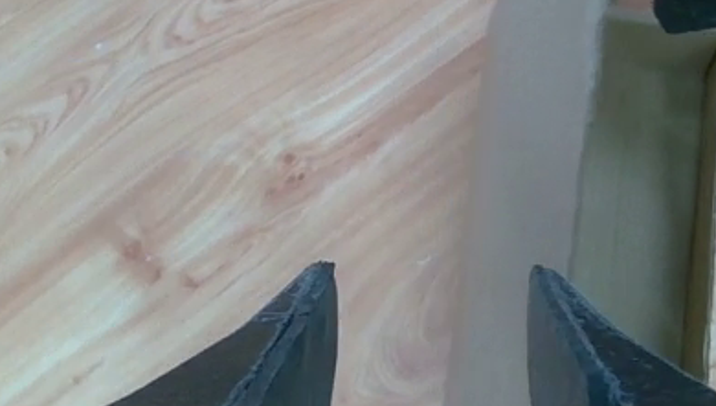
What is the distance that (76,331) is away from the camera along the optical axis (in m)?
0.42

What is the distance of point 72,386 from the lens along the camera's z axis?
0.41 m

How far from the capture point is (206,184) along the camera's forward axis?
16.07 inches

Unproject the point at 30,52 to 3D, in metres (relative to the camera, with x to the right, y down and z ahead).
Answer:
(-0.177, -0.082, 0.448)

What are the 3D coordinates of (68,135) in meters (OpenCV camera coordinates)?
(-0.151, -0.036, 0.434)

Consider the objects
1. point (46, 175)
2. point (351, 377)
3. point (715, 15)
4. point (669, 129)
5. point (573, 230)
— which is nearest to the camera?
point (573, 230)

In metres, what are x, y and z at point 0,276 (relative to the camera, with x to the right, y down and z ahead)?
(-0.184, 0.038, 0.433)

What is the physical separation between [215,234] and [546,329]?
30.2 centimetres

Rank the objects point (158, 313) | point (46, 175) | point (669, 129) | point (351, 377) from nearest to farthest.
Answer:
point (669, 129) → point (351, 377) → point (158, 313) → point (46, 175)

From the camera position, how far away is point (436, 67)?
384mm

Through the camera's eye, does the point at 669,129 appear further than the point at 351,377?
No

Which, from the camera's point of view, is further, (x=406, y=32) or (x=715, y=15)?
(x=406, y=32)

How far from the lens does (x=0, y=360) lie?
42.6cm

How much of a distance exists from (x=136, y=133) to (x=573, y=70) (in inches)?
11.12

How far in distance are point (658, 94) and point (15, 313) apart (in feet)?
1.11

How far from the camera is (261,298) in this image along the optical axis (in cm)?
39.1

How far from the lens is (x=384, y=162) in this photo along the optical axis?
38.4 centimetres

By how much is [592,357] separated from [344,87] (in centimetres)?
31.1

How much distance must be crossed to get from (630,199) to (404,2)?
14.6 cm

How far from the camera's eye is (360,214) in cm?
38.4

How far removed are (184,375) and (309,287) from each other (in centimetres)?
3.7

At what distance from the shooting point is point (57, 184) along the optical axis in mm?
432

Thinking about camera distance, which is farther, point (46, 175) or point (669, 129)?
point (46, 175)
